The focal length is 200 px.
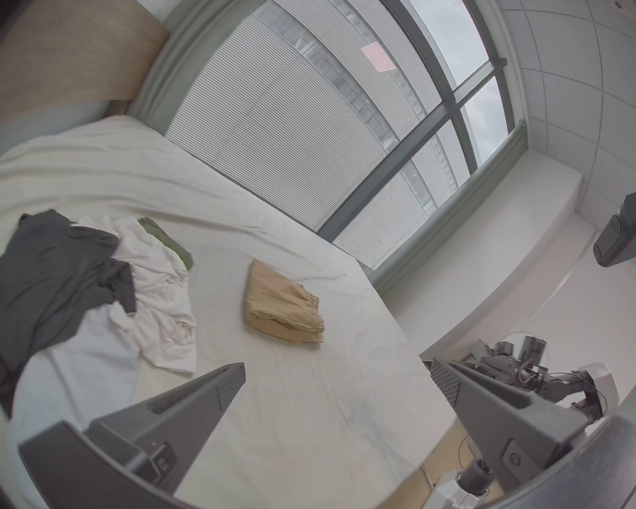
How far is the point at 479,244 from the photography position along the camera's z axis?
1.68m

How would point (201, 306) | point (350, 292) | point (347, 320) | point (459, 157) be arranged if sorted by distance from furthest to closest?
point (459, 157) > point (350, 292) > point (347, 320) > point (201, 306)

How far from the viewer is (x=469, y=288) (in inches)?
63.68

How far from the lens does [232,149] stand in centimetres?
111.7

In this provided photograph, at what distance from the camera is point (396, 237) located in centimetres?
190.7

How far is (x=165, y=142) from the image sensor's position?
2.659 ft

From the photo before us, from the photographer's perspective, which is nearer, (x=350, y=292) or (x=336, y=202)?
(x=350, y=292)

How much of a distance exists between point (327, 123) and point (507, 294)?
254.7 cm

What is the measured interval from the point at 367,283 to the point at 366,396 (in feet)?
3.42

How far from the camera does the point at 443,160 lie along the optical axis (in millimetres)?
1552

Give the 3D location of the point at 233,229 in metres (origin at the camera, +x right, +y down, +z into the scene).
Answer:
(-0.312, -0.093, 0.710)

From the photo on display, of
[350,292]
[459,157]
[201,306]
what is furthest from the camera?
[459,157]

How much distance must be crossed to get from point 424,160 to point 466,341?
2.06 m

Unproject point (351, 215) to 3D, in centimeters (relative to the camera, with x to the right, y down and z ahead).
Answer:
(26.5, -30.9, 156.1)

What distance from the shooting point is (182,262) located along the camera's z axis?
0.40 meters

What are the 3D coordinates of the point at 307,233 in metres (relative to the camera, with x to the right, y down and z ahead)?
(-0.073, -0.143, 1.359)

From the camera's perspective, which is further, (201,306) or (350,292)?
(350,292)

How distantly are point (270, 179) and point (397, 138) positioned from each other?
41.04 inches

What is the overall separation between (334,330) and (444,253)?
1815mm

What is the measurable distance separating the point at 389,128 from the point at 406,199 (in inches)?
24.79

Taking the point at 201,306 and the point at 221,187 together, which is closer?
the point at 201,306

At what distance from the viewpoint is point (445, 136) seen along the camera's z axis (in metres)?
1.43

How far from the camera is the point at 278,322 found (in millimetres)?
483
